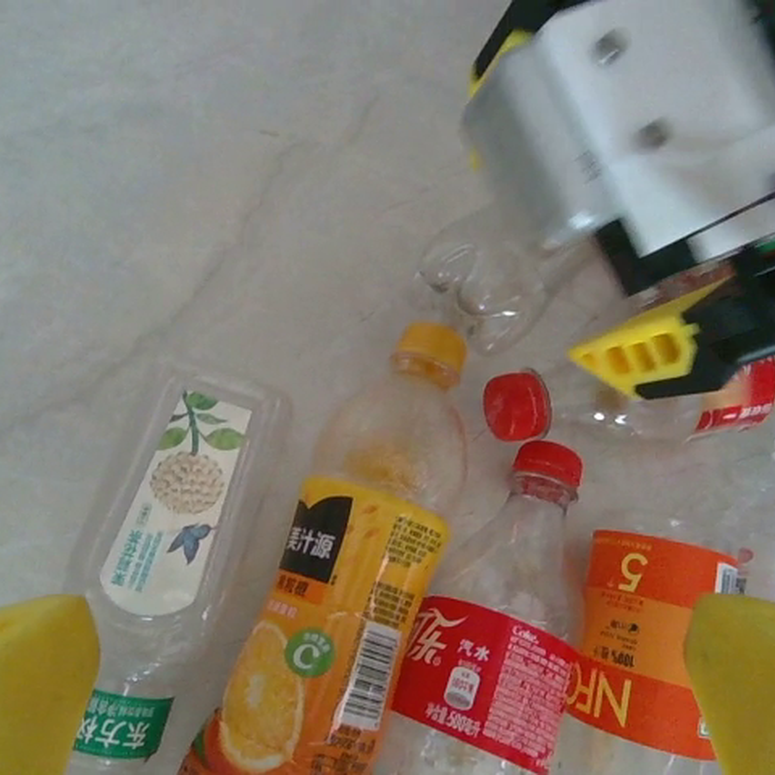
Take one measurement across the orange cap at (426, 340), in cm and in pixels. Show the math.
True size ≈ 2.8 cm
Edges: (404, 333), (465, 354)
Size in the image = √((465 - 404)² + (354 - 333)²) = 65 px
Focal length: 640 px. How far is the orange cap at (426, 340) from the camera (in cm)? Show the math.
Depth = focal length × true size / size in the image = 640 × 2.8 / 65 = 27.6 cm
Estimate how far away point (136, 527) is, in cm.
21.2
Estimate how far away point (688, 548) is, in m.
0.246
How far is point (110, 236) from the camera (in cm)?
30.3
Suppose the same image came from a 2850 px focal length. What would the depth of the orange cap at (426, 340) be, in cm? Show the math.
Depth = focal length × true size / size in the image = 2850 × 2.8 / 65 = 122.8 cm
